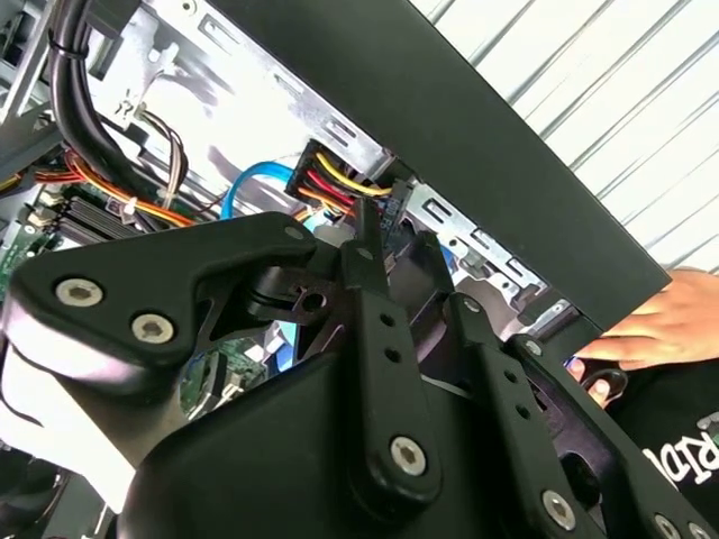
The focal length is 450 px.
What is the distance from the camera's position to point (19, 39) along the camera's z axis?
0.252 meters

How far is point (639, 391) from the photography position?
25.74 inches

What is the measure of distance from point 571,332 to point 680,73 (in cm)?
24.1

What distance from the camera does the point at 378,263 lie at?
12.3cm

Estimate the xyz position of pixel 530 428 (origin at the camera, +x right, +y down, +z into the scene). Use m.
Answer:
(0.032, 0.030, 0.082)

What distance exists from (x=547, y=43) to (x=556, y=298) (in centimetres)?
19.8

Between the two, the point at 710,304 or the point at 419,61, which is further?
the point at 710,304

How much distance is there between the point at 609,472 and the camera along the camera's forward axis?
0.091m

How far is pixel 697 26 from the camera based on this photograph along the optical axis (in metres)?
0.294

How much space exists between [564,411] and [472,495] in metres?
0.045

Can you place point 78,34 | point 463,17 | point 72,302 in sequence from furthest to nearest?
point 463,17 > point 78,34 > point 72,302

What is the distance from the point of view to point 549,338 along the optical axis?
201 millimetres

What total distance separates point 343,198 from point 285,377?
10.1 centimetres

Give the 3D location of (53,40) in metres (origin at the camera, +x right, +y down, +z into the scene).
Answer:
(-0.105, -0.078, 0.151)

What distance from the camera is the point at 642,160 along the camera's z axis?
1.138ft

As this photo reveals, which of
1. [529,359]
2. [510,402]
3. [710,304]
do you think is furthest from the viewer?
[710,304]

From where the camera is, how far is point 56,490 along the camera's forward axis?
13.70 inches

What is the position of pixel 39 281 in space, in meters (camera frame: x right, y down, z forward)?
(-0.048, 0.002, 0.066)

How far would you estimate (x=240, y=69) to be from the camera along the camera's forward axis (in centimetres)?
13.1

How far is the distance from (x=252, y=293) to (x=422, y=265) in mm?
62

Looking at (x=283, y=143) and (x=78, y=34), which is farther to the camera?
(x=283, y=143)

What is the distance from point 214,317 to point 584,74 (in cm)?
31.9

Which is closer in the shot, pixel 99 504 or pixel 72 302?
pixel 72 302
